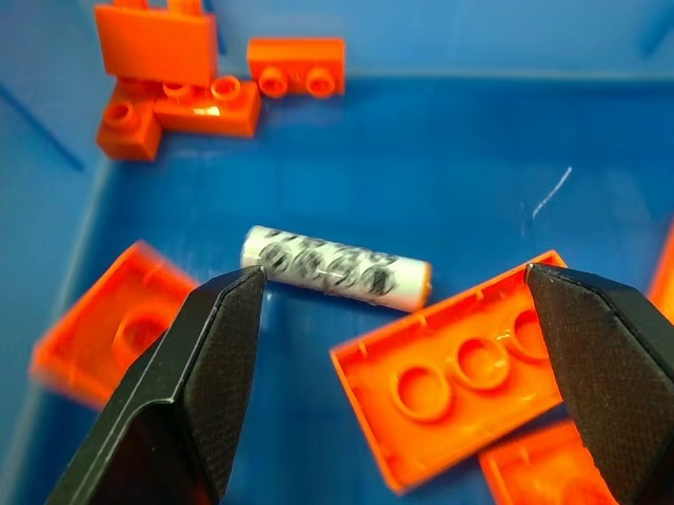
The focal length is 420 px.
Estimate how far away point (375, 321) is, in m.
0.111
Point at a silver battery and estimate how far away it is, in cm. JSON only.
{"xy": [334, 269], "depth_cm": 10.8}
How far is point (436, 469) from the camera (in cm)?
8.8
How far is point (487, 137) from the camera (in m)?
0.141
